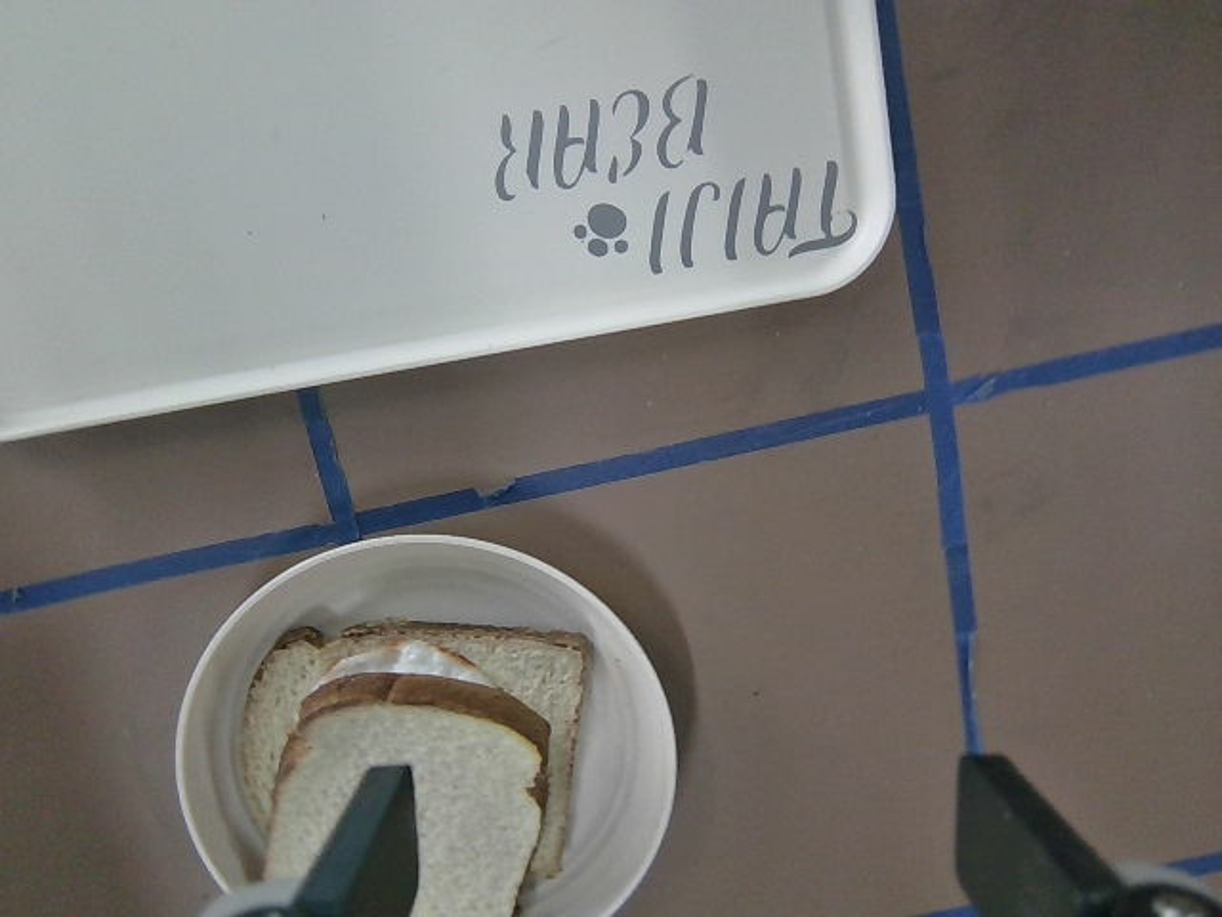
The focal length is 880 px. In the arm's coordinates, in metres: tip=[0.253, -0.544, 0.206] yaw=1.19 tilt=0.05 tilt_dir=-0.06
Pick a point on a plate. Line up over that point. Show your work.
Plate: pixel (426, 577)
Where the gripper would land: (638, 531)
Error right in the picture ≈ -0.086 m
Error up in the picture ≈ -0.015 m
Picture right, in the arm's axes = (cos(yaw), sin(yaw)) = (cos(1.19), sin(1.19)) = (0.372, 0.928)
Picture up, in the arm's axes = (-sin(yaw), cos(yaw)) = (-0.928, 0.372)
Move = error right × picture right + error up × picture up = -0.086 × (0.372, 0.928) + (-0.015) × (-0.928, 0.372) = (-0.018, -0.085) m
Goal = tip + move = (0.253, -0.544) + (-0.018, -0.085) = (0.235, -0.629) m
Length of the move = √((-0.018)² + (-0.085)²) = 0.087 m
Lined up to begin with (within 0.02 m)? 0.087 ≥ 0.02, so no
